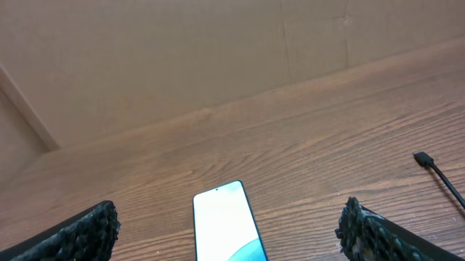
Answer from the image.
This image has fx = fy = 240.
**Question:** What lateral and vertical jog brings the TCP onto the line toward the phone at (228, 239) (cm)? Answer in JSON. Positive means left and up.
**Answer:** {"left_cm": 0.5, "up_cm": -15.6}

**Question:** How far away along the pointing direction is the phone from the gripper fingertips (cm)? Answer in JSON.
**Answer:** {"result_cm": 11.4}

